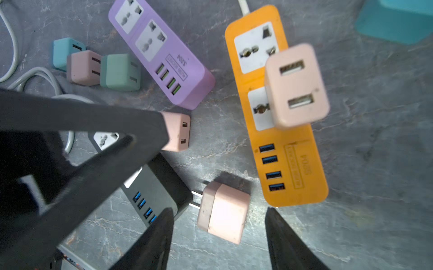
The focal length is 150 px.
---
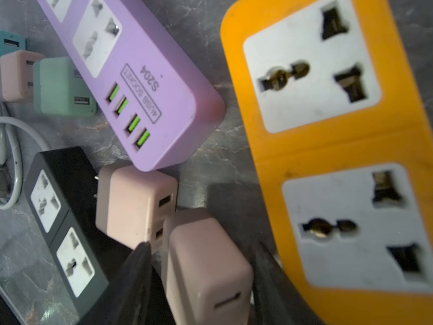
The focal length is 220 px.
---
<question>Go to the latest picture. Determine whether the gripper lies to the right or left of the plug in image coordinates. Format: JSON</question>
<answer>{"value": "right"}</answer>
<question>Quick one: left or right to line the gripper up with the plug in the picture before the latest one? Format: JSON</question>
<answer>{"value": "right"}</answer>
